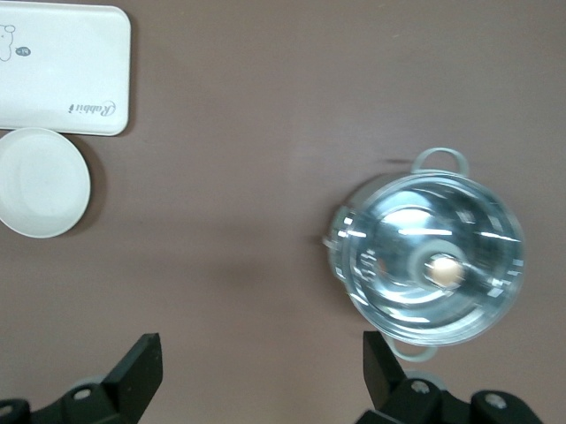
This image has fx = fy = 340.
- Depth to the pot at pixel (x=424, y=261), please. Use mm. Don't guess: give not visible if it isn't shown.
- Roughly 424 mm
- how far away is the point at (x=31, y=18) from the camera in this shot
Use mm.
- Roughly 603 mm
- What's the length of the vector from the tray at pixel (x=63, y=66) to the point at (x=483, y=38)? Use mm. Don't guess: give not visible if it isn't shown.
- Roughly 728 mm
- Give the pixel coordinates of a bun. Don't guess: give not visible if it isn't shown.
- not visible
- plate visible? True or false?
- True
